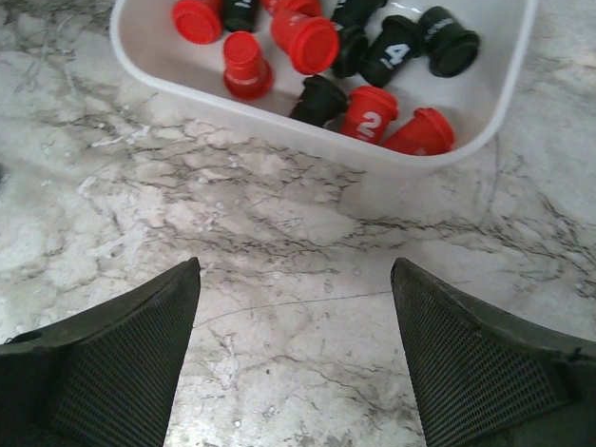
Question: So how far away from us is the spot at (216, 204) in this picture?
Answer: About 0.272 m

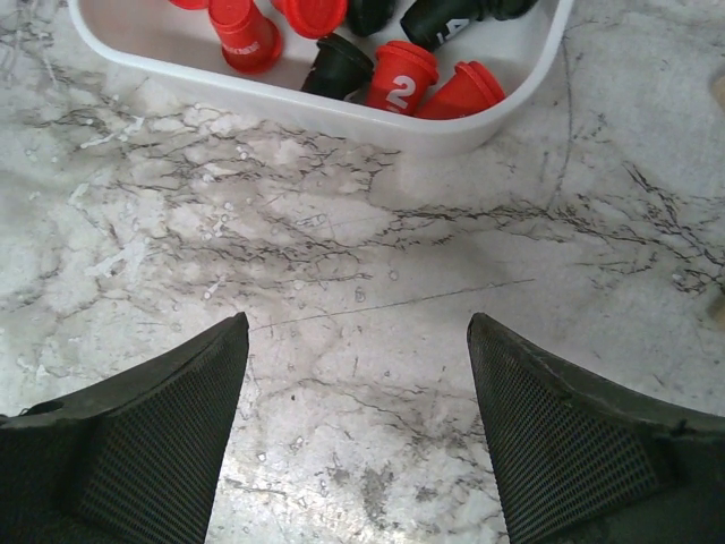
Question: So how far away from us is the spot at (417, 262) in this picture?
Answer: About 0.248 m

